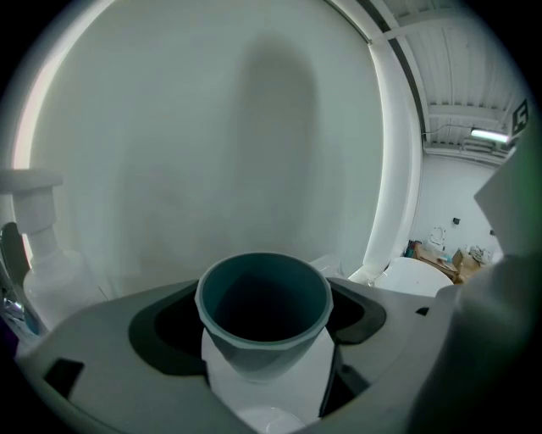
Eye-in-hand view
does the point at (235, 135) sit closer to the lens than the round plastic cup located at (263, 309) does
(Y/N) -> N.
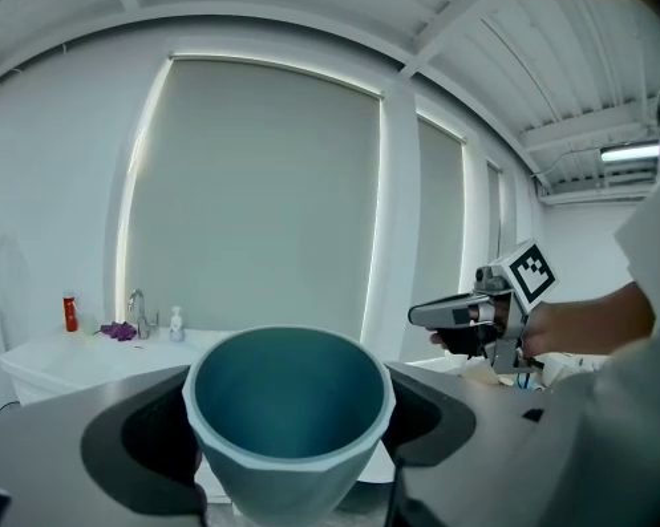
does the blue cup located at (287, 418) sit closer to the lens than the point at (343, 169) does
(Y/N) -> Y.
